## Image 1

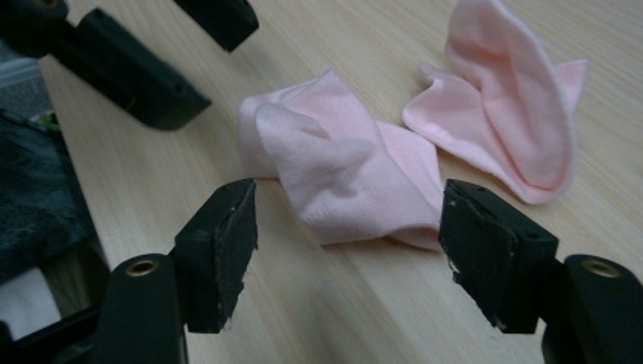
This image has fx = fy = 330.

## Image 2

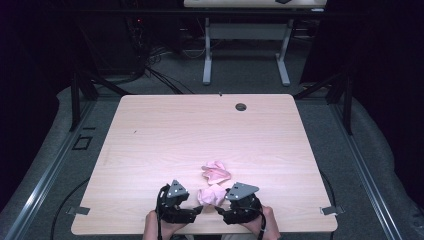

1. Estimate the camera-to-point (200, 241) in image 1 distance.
6.5 cm
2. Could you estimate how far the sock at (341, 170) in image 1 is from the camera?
12.9 cm
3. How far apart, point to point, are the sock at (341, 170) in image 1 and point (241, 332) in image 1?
7.4 cm
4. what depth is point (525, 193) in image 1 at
16.2 cm
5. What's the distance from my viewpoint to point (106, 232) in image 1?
14.3 cm
